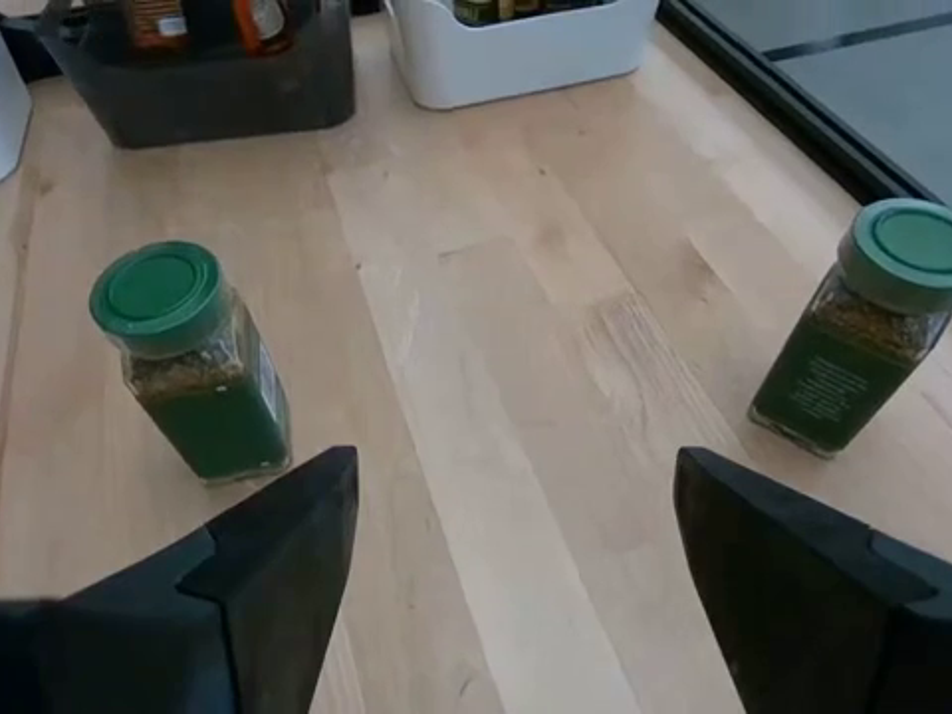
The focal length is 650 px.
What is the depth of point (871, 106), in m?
1.889
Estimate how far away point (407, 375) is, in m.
0.322
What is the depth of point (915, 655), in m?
0.058
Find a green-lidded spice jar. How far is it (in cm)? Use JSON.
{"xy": [917, 258], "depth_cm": 20.9}
